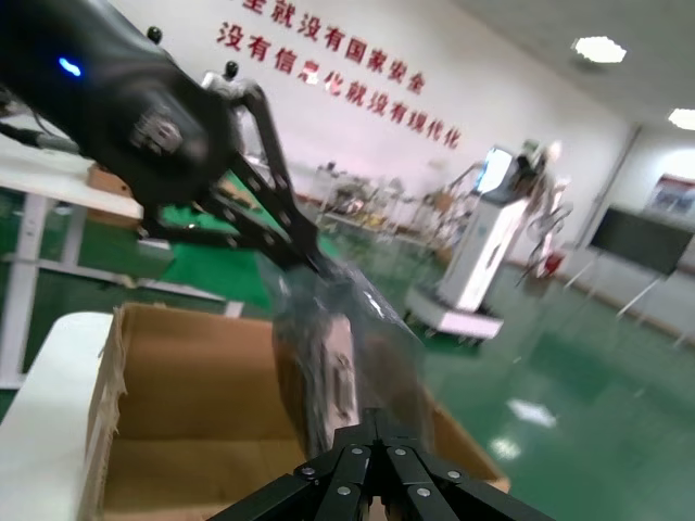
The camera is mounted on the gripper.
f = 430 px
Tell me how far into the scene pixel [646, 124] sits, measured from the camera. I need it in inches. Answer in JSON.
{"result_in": 260.7}

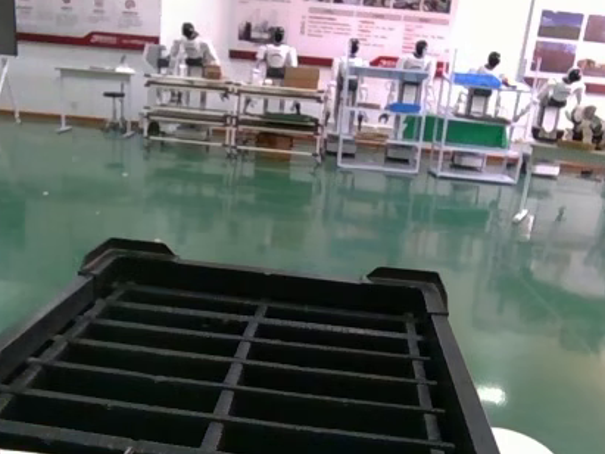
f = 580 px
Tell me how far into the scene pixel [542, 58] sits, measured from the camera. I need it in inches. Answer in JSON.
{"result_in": 243.0}

